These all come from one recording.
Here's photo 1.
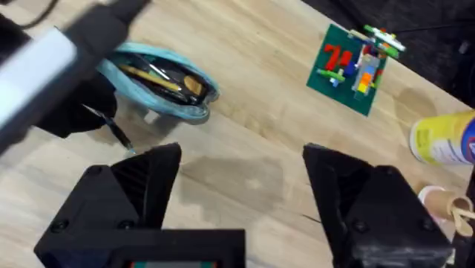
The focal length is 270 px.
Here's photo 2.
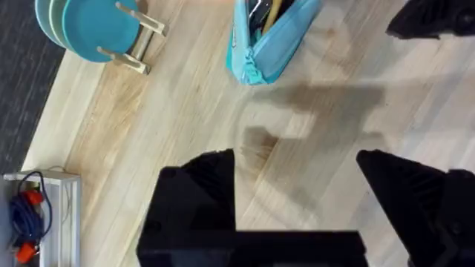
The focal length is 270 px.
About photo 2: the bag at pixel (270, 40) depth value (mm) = 298
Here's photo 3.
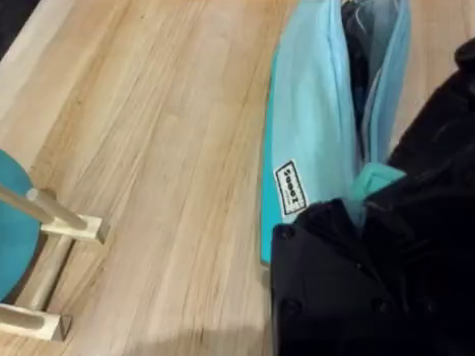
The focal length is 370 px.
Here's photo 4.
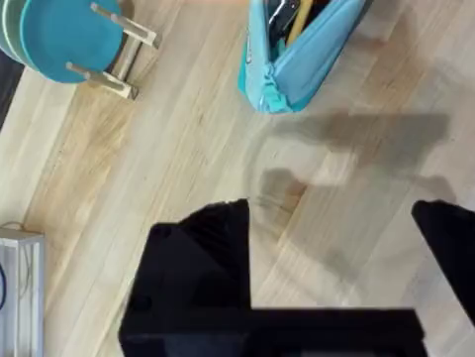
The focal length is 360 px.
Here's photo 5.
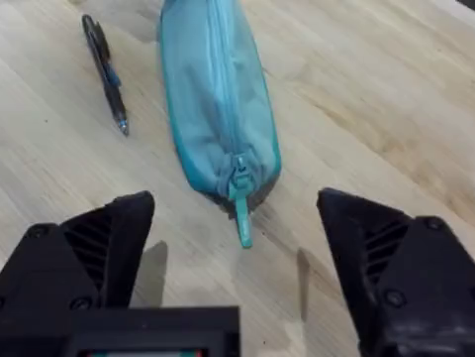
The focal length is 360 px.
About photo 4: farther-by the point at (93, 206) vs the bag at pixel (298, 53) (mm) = 176
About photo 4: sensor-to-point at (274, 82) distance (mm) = 310
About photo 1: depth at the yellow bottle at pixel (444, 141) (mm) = 528
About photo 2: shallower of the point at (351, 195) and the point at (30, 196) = point at (351, 195)
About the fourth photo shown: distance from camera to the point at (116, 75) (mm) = 452
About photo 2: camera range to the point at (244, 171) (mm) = 408
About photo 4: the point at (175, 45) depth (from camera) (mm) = 429
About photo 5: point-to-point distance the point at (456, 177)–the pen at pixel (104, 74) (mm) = 332
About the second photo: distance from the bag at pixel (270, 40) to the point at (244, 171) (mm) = 194
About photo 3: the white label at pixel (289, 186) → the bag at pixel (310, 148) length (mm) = 23
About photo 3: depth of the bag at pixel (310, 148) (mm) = 178
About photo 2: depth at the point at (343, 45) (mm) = 363
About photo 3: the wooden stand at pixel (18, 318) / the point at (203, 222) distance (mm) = 126
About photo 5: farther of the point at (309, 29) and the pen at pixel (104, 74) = point at (309, 29)
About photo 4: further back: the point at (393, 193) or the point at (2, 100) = point at (2, 100)
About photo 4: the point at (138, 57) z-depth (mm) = 445
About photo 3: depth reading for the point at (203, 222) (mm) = 281
